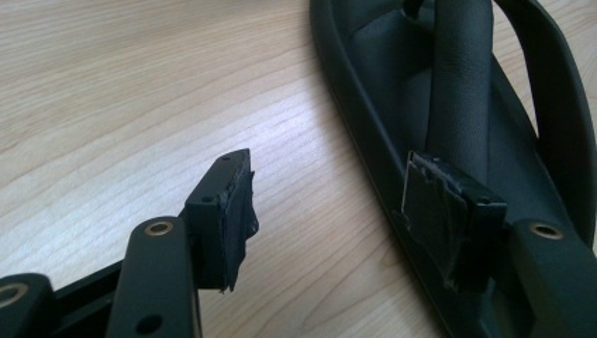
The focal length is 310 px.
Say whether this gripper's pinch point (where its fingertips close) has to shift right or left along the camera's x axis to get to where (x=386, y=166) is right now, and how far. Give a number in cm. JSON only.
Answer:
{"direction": "right", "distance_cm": 3.2}

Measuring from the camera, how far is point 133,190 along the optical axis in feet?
0.439

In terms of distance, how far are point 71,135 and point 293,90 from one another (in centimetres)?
10.9

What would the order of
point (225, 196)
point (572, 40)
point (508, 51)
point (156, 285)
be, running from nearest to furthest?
point (156, 285) < point (225, 196) < point (508, 51) < point (572, 40)

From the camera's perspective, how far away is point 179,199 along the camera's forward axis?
0.452 ft

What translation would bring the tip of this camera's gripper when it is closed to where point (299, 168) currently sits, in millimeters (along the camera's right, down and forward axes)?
(-10, -2, 46)

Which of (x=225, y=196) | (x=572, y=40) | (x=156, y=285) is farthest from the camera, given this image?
(x=572, y=40)

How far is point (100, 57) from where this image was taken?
5.90 inches

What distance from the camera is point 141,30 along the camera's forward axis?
0.160m

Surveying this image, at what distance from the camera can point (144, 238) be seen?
0.214ft

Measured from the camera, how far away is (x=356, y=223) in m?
0.156

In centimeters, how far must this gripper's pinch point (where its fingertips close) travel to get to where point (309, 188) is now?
4.5

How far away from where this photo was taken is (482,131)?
12.8cm

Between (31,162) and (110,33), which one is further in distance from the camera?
(110,33)

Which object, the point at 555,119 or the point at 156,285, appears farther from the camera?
the point at 555,119

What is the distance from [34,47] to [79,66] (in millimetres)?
21

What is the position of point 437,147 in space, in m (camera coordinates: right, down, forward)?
(0.061, -0.010, 0.134)

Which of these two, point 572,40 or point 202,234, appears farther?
point 572,40

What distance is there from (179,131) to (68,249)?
6.7 centimetres

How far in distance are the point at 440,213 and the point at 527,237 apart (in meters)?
0.022

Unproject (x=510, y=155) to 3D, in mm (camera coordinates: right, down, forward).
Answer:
(121, -8, 173)

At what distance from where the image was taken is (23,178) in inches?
4.91

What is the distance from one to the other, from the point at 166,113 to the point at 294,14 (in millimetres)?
102

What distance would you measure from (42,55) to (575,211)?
0.931 feet

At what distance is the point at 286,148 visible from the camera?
0.523 feet

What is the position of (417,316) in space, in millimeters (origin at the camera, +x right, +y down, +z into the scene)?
(58, 72, 148)

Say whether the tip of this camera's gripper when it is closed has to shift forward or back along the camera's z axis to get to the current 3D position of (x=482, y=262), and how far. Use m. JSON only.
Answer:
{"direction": "back", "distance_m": 0.037}
